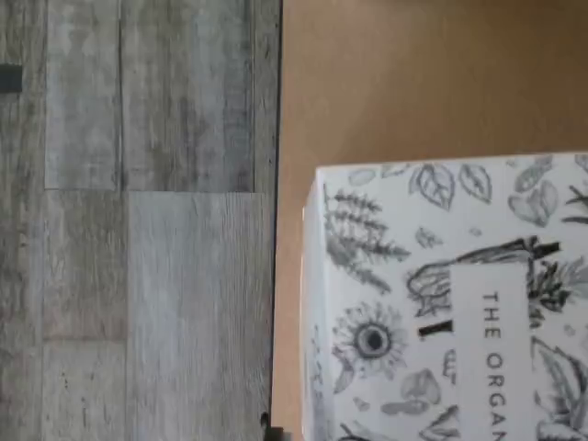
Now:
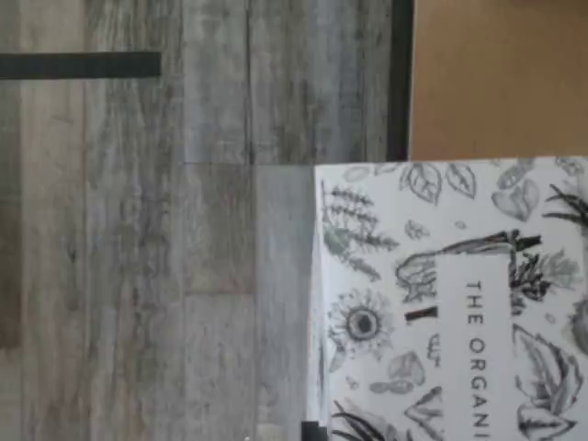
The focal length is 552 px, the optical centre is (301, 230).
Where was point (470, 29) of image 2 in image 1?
[344, 34]
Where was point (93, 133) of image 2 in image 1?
out of view
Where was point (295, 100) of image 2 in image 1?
[173, 118]
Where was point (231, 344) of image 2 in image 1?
[96, 399]
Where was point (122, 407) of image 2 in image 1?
out of view
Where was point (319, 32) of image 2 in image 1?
[200, 43]
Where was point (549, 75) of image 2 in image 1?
[437, 86]
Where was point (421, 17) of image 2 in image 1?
[287, 20]
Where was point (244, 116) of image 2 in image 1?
[115, 135]
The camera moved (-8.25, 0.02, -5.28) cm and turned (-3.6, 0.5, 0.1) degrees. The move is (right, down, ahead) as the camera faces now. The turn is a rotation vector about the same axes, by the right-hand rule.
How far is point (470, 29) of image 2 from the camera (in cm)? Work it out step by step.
Match in image 1: (344, 34)
Lens distortion: small
With the camera's turn undone = (344, 34) rotated by (3.6, -0.5, -0.1) degrees = (340, -6)
Parallax in x = 340 - 470 = -130 px
Pixels from centre = 340 - 301 = 39 px
Depth = (focal length × move right - pixels from centre × move ahead) / parallax = (552 × (-8.25) - 39 × (-5.28)) / (-130) = (-4554 - (-205.92)) / (-130) = -4348.08 / (-130) = 33.4 cm
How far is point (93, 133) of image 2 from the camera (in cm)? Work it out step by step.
Match in image 1: out of view, so can't triangulate
Estimated depth ≈ 40.8 cm
